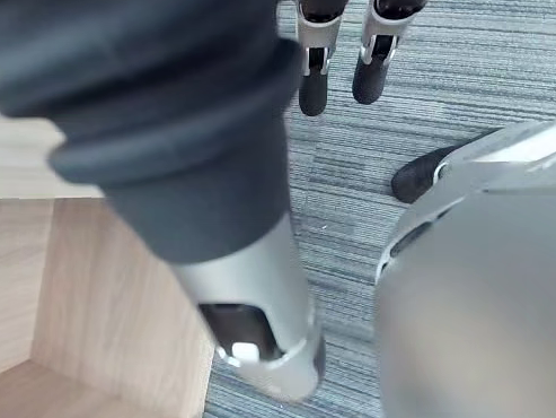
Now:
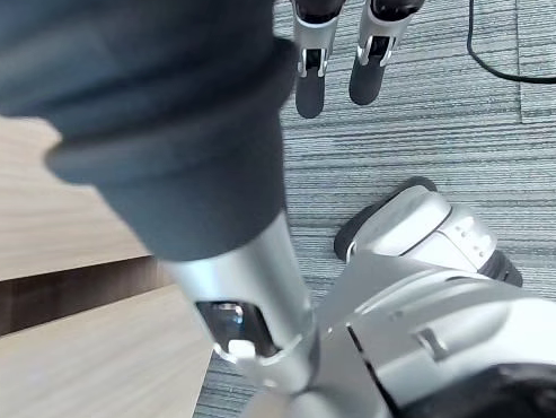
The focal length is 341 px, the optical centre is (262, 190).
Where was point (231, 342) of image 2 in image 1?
on the gripper
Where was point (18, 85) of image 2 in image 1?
on the gripper
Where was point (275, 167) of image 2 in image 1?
on the gripper
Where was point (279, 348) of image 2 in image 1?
on the gripper
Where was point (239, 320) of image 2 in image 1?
on the gripper
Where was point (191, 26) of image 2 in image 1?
on the gripper
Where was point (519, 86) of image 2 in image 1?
out of view
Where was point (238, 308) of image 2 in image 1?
on the gripper
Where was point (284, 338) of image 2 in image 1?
on the gripper
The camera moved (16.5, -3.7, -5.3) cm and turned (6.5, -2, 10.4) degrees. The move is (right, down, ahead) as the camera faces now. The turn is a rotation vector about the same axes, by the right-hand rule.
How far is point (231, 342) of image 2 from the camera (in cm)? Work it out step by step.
In image 1: it moves with the camera, so can't triangulate
Estimated depth ≈ 7.3 cm
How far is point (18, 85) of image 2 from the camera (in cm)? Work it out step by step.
In image 1: it moves with the camera, so can't triangulate
Estimated depth ≈ 4.5 cm
